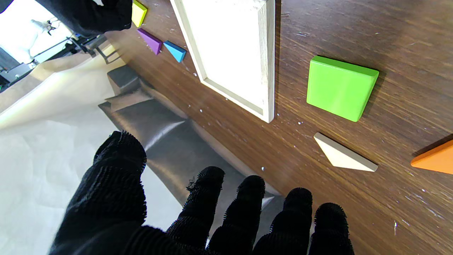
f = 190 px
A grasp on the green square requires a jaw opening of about 49 millimeters.
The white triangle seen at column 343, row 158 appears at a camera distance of 217 millimeters.
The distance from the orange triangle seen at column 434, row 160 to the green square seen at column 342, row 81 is 87 millimeters.
